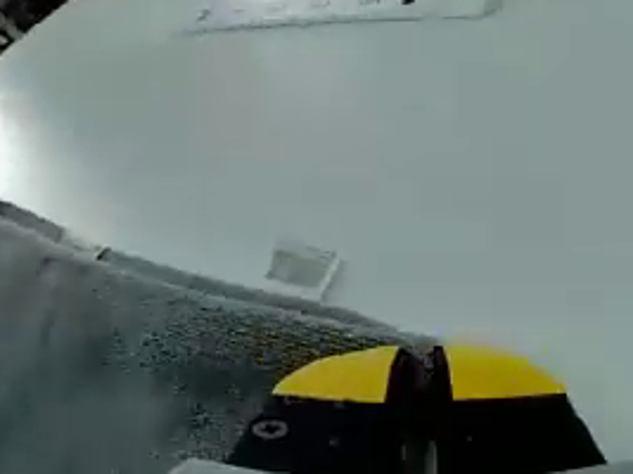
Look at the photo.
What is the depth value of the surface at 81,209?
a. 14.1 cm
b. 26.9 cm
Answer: b.
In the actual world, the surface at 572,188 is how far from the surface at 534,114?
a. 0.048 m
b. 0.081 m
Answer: a.
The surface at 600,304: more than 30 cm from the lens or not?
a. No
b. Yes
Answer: a.
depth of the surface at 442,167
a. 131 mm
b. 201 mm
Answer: b.
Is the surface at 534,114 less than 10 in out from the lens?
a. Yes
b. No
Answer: a.
